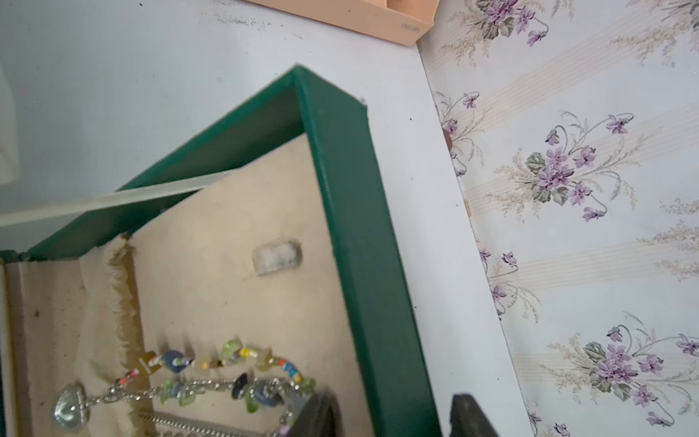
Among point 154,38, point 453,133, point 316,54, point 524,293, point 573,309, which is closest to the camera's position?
point 154,38

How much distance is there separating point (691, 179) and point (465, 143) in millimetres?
249

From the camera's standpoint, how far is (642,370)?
0.35 meters

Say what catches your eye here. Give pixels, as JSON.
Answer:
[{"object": "upright lid", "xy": [369, 261]}]

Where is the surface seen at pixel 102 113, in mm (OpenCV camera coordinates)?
(-161, -64, 240)

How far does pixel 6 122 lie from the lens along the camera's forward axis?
0.286 ft

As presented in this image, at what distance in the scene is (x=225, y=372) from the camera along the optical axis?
0.407ft

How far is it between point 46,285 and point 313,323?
0.14 metres

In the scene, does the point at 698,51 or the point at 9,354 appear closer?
the point at 9,354

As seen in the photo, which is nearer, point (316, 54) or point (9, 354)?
point (9, 354)

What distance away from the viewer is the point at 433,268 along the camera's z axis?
0.38m

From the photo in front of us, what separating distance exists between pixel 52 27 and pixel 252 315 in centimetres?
24.5

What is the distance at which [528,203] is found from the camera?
41.1cm

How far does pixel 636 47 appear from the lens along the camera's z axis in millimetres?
308

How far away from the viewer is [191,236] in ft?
0.42

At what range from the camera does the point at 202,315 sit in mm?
129

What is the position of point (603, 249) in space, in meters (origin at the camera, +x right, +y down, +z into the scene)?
(0.297, 0.033, 0.357)

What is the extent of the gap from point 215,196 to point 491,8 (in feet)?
1.45
